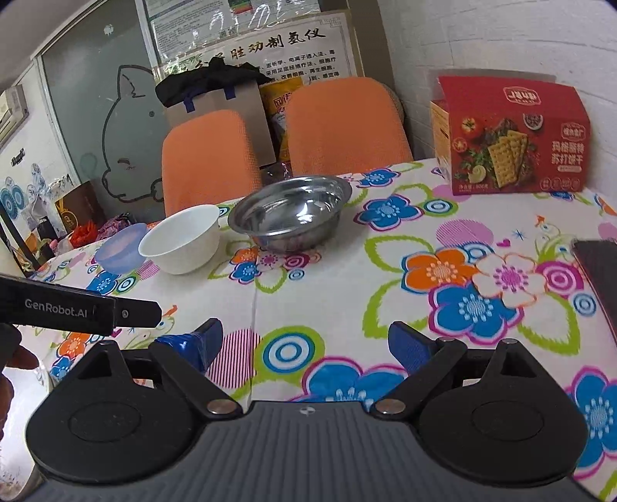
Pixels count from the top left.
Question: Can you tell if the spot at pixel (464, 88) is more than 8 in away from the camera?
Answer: Yep.

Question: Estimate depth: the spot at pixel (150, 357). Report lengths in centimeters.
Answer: About 7.8 cm.

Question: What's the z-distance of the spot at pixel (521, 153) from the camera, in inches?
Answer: Its depth is about 10.9 in.

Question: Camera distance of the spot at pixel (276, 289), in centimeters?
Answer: I'd estimate 27.3 cm.

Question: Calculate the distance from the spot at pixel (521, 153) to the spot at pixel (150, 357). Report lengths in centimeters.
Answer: 41.0 cm or so.

